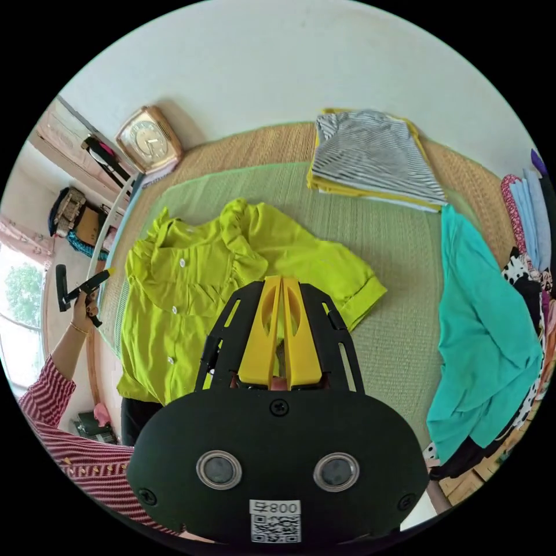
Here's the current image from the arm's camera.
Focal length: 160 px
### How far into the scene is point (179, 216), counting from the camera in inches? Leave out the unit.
18

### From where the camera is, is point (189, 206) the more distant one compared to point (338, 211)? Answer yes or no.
Yes

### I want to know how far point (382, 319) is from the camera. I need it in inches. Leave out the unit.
10

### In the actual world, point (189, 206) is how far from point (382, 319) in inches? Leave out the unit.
24

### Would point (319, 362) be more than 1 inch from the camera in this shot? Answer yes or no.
Yes

